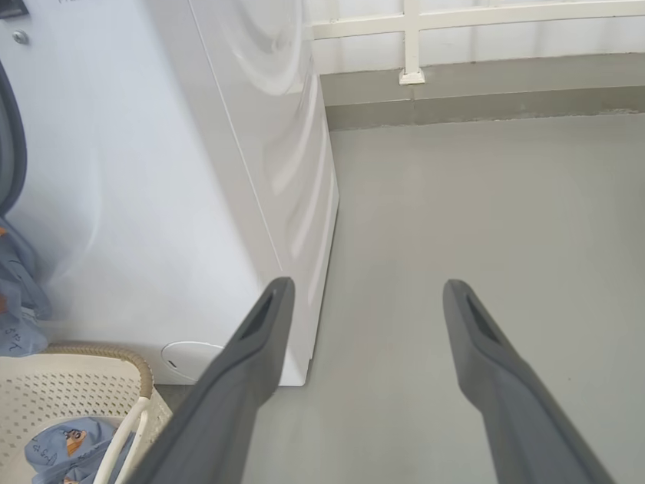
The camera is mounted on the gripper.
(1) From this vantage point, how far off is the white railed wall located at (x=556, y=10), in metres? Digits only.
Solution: 0.808
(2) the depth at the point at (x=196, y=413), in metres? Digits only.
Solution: 0.067
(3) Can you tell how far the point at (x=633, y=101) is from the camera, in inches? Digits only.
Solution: 32.2
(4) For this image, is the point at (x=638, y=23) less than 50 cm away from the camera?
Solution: Nope.
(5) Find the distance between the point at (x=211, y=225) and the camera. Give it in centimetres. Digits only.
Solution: 29.9
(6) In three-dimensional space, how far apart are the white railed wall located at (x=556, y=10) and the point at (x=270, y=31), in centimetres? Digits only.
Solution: 80.9
